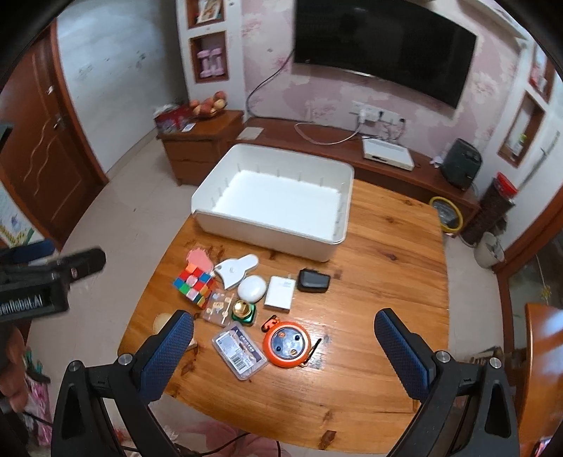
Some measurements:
**To push the orange round reel closer to the colour cube located at [194, 283], which way in the camera image should the gripper shove it, right or left?**
Left

**Which word wrongly describes where the colour cube located at [194, 283] is relative to the orange round reel, left or right?**
Right

